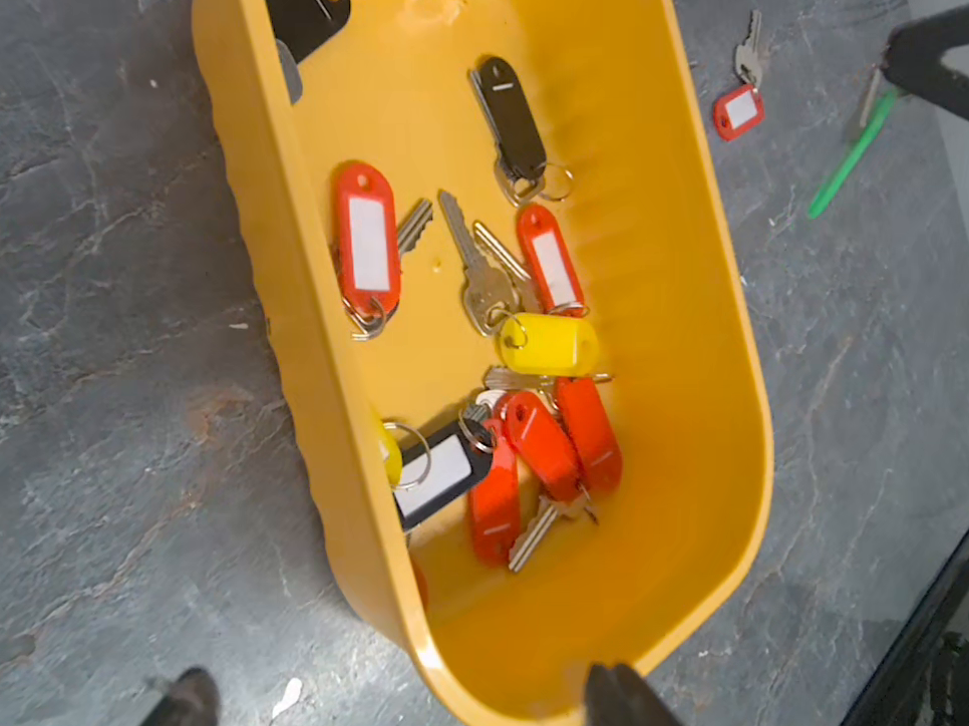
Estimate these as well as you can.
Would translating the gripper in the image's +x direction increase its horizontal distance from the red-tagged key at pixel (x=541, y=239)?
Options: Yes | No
No
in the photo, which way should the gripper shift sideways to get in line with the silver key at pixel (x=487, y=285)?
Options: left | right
right
